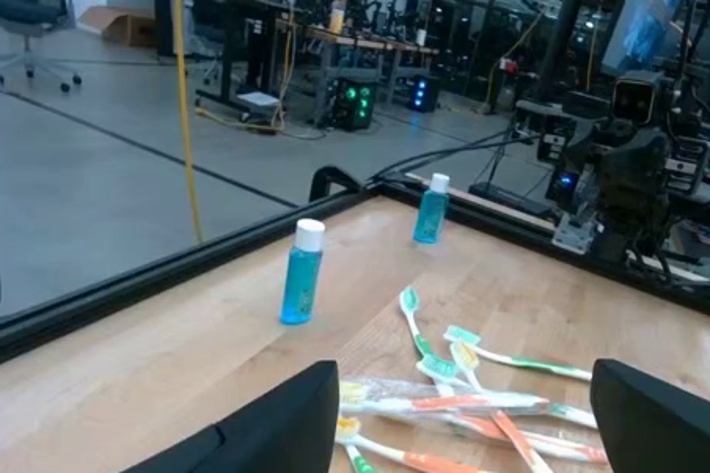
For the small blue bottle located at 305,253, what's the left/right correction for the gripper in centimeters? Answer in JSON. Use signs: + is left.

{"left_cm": 10.1}

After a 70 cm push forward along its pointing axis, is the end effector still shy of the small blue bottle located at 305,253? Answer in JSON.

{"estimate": false}

